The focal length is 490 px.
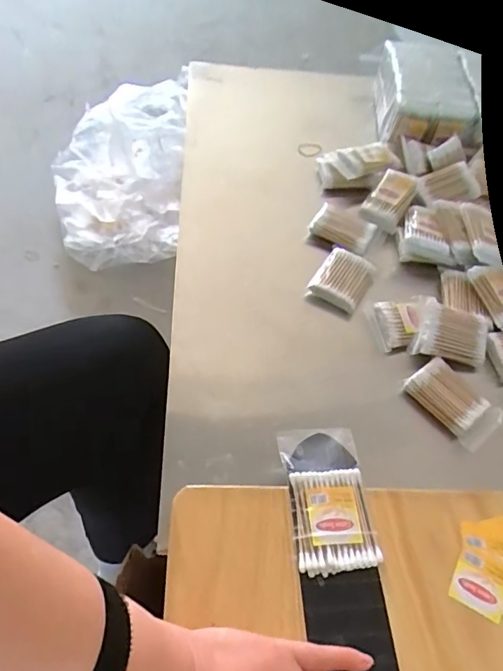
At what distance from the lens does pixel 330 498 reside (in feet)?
1.275

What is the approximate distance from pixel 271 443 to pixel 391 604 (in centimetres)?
17.5

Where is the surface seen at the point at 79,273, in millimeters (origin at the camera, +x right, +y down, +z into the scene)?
(-406, -146, 1164)

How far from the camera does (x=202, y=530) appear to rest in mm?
371

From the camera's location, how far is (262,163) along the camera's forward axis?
0.897m

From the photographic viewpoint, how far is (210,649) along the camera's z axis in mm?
306

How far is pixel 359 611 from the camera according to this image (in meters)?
0.354

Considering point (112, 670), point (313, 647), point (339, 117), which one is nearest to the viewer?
point (112, 670)

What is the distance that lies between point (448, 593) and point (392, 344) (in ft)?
0.836

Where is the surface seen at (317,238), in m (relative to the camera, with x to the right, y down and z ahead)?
(0.087, -0.127, 0.647)

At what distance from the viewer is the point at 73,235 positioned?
1.186m

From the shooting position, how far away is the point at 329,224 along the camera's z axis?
63.4 centimetres

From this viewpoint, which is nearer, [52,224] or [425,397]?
[425,397]

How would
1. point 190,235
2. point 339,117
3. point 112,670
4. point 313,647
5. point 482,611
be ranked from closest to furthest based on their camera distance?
point 112,670, point 313,647, point 482,611, point 190,235, point 339,117

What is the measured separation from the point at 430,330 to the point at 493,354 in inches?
3.26

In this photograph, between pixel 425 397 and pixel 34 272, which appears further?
pixel 34 272

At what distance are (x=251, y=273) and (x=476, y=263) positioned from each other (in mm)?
265

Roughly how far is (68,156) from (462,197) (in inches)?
42.05

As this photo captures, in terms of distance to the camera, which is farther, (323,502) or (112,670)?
(323,502)

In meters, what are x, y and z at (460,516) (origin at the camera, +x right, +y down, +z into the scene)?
(0.169, 0.146, 0.399)

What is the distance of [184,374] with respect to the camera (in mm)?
500

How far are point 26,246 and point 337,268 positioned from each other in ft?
2.957

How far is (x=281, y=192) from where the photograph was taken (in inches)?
35.32
